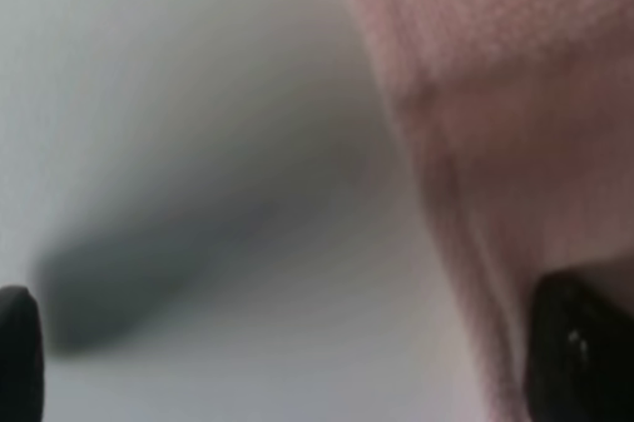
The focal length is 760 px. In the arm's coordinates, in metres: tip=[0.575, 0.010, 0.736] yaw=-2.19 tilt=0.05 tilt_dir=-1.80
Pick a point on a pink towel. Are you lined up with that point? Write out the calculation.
Pink towel: at (511, 46)
Where the gripper would land: (275, 305)
Gap right in the image ~ 0.032 m
Gap up in the image ~ 0.044 m
Image right, in the arm's axes = (cos(yaw), sin(yaw)) = (cos(-2.19), sin(-2.19)) = (-0.580, -0.814)
Image up, in the arm's axes = (-sin(yaw), cos(yaw)) = (0.814, -0.580)
Move = gap right * image right + gap up * image up = 0.032 * (-0.580, -0.814) + 0.044 * (0.814, -0.580) = (0.017, -0.052) m
Goal = tip + move = (0.575, 0.010) + (0.017, -0.052) = (0.592, -0.042) m
Distance to move = sqrt(0.017**2 + (-0.052)**2) = 0.055 m
Lined up (within 0.02 m)? 0.055 >= 0.02, so no
